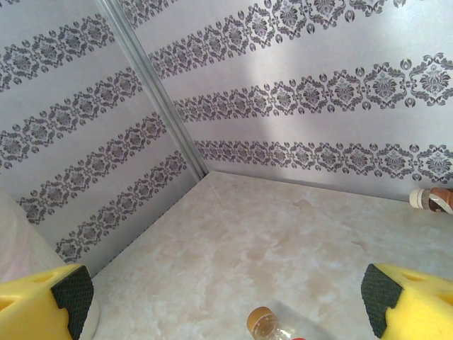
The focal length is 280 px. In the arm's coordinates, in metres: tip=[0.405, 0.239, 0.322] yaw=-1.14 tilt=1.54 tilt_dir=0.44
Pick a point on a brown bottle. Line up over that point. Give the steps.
Brown bottle: at (436, 200)
Where the gripper would land: below the picture
Gap right in the picture ≈ 0.228 m
Gap up in the picture ≈ 0.277 m
Picture right, in the arm's axes = (cos(yaw), sin(yaw)) = (cos(-1.14), sin(-1.14)) = (0.418, -0.909)
Picture up, in the arm's axes = (-sin(yaw), cos(yaw)) = (0.909, 0.418)
Move = gap right * picture right + gap up * picture up = 0.228 * (0.418, -0.909) + 0.277 * (0.909, 0.418) = (0.347, -0.091) m
New position = tip + move = (0.405, 0.239) + (0.347, -0.091) = (0.752, 0.148) m
Length of the move = sqrt(0.347^2 + (-0.091)^2) = 0.359 m
Lined up to begin with (within 0.02 m)? 0.359 >= 0.02, so no
